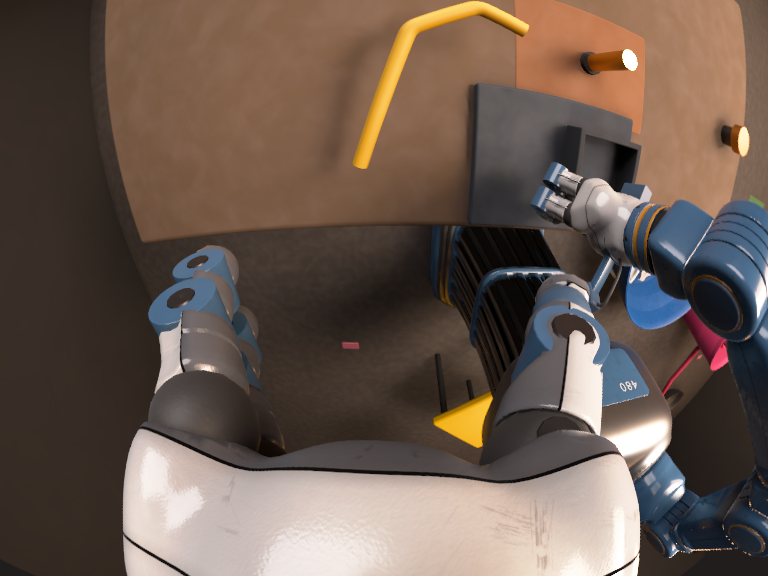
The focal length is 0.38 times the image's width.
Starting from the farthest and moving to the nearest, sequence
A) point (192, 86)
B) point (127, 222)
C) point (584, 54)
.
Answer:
point (127, 222) > point (192, 86) > point (584, 54)

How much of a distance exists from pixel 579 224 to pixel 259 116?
1.226 feet

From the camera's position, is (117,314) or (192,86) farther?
(117,314)

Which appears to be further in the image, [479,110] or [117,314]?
[117,314]

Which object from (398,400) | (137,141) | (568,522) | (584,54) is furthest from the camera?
(398,400)

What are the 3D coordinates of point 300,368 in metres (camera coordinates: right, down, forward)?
(-0.554, 0.534, 1.823)

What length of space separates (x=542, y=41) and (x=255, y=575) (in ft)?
1.424

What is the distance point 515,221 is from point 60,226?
1891 mm

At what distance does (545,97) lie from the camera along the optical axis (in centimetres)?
25.4

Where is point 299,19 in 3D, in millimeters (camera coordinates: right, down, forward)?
(-98, -311, 224)

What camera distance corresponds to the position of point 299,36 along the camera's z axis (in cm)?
23.7

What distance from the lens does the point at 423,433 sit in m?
2.273

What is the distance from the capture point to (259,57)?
0.249m

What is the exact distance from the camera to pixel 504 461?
42 millimetres

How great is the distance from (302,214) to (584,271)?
1.531 m

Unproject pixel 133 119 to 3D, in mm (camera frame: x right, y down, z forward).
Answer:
(-385, -259, 273)

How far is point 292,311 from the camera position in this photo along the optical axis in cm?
154.4

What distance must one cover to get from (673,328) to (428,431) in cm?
233.7

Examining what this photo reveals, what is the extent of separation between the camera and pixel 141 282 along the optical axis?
146.4cm

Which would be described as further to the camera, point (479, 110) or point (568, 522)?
point (479, 110)

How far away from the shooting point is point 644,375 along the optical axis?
38.6 centimetres

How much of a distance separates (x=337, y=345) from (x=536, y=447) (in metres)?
1.693

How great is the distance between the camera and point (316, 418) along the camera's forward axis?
219.7 centimetres
